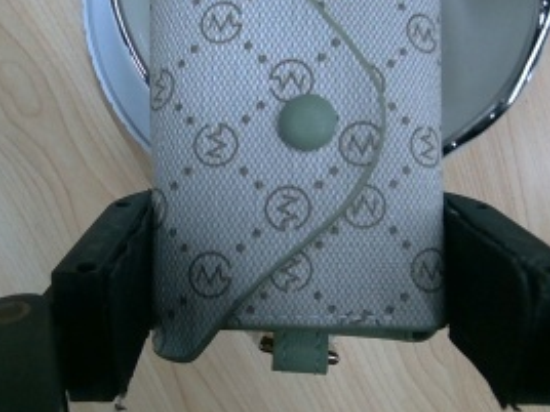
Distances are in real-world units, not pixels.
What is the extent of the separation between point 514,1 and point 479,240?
8.8 cm

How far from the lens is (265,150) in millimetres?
84

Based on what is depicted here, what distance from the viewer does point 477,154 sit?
0.828ft

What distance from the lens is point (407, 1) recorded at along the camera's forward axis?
85 millimetres

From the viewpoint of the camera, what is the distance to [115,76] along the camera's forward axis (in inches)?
7.08

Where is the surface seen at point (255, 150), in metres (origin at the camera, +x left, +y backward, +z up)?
(0.004, -0.083, 0.010)

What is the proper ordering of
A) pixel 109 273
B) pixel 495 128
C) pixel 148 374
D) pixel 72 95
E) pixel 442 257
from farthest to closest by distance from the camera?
1. pixel 495 128
2. pixel 148 374
3. pixel 72 95
4. pixel 442 257
5. pixel 109 273

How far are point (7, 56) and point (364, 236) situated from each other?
0.566 ft

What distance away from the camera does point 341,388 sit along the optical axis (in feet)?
0.832

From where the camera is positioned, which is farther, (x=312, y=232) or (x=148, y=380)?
(x=148, y=380)

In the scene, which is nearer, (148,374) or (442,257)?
(442,257)

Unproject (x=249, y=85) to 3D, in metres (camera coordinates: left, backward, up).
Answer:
(0.005, -0.083, 0.023)

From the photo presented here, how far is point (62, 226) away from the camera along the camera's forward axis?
196 mm

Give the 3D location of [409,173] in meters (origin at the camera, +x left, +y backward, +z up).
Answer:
(-0.025, -0.085, 0.006)

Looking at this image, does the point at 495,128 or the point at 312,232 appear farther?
the point at 495,128

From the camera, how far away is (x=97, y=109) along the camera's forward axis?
0.192 meters

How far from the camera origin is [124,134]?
0.646 feet

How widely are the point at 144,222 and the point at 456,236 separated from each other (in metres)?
0.059

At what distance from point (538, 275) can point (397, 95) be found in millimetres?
39

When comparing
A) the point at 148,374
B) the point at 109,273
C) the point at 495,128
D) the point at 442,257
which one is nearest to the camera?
the point at 109,273

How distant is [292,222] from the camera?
0.084 m

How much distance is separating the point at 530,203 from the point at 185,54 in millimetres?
252
